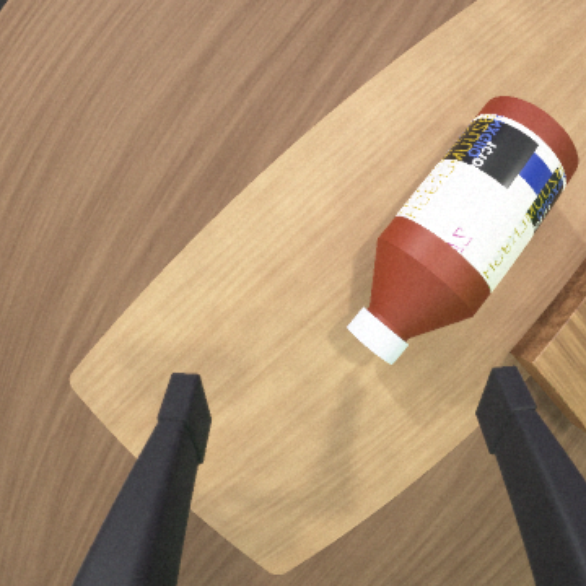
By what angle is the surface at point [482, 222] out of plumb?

86°

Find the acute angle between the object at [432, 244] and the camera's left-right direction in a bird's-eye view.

51°

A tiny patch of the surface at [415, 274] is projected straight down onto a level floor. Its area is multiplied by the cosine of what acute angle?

39°

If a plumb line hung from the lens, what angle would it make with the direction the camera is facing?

6°

